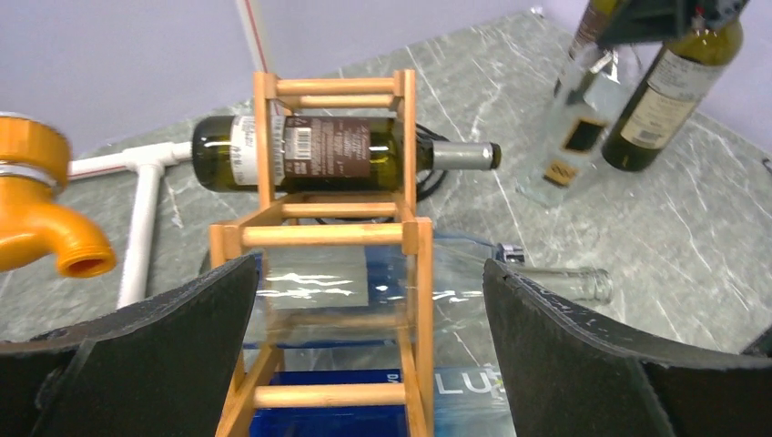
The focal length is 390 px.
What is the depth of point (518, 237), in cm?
51.4
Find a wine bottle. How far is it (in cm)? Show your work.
Location: (693, 59)
Edges: (647, 71), (695, 108)
Apparent span = √((695 − 647)² + (108 − 71)²) = 61 px
True span ≈ 7.3 cm
Distance = focal length × true span / apparent span = 390 × 7.3 / 61 = 46.7 cm
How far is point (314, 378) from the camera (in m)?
0.335
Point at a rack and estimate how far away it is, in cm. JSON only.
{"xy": [269, 228], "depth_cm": 23.2}
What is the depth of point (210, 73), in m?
0.630
